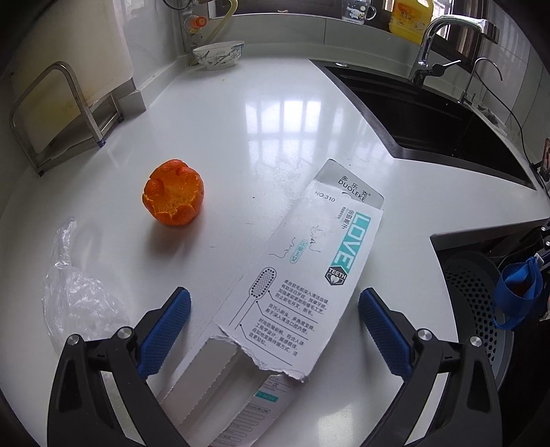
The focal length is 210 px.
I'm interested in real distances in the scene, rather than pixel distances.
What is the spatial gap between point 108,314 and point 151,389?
51mm

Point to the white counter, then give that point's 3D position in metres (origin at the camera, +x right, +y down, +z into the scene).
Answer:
[241, 120], at (-0.039, -0.125, 0.216)

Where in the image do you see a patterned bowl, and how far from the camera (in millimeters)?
(220, 55), 313 millimeters

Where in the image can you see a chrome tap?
[424, 50]

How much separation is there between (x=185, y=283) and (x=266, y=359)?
0.069 metres

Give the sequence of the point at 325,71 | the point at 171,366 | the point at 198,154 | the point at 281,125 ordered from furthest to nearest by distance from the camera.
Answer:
the point at 325,71, the point at 281,125, the point at 198,154, the point at 171,366

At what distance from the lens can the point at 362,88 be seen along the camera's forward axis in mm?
431

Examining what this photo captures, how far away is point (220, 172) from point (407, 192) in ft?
0.547

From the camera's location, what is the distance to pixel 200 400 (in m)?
0.065

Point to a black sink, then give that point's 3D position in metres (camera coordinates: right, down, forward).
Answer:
(430, 117), at (0.492, -0.357, 0.459)

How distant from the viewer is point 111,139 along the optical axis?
21.8 cm

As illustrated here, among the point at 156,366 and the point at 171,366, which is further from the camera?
the point at 171,366

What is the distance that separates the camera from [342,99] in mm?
260

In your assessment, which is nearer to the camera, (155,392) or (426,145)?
(155,392)

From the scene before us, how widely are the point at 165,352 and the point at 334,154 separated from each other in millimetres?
197

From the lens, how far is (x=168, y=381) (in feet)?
0.279

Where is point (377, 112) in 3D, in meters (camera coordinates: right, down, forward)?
(0.295, -0.338, 0.487)

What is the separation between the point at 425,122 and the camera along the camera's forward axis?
47.6 cm

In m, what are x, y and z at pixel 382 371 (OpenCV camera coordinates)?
(0.062, 0.082, 0.089)

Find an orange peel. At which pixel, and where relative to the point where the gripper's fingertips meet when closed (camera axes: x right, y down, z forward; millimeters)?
(174,196), offset (-65, -57, -6)

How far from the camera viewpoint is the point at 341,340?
101 mm

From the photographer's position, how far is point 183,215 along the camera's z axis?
0.123m

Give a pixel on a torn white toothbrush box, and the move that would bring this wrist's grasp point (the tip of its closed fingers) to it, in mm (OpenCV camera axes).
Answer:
[303, 275], offset (14, -13, -33)
